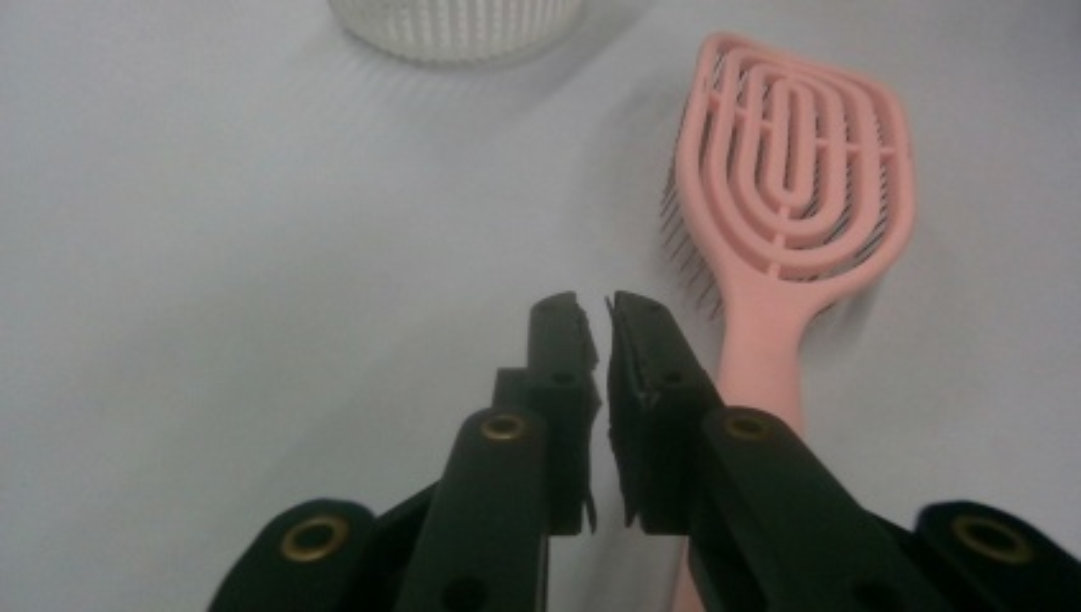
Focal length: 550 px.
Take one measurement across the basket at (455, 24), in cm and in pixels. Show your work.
True size ≈ 9.6 cm
Edge pixels: (348, 33), (569, 33)
Apparent size = 569 - 348 = 221 px
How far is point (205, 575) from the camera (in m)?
0.126
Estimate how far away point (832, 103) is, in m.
0.187
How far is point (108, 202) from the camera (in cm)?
17.8
